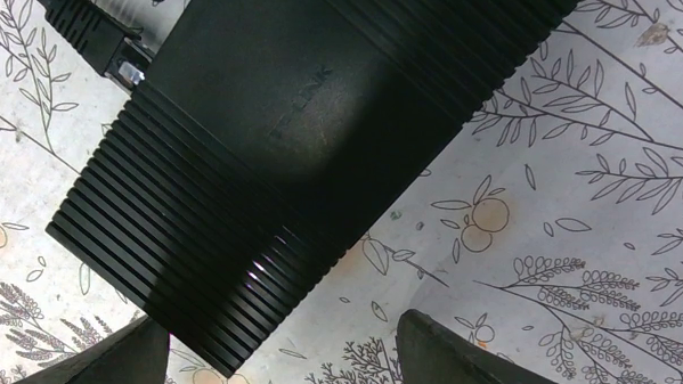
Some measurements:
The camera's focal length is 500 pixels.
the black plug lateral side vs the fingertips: left
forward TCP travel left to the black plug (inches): 1.8
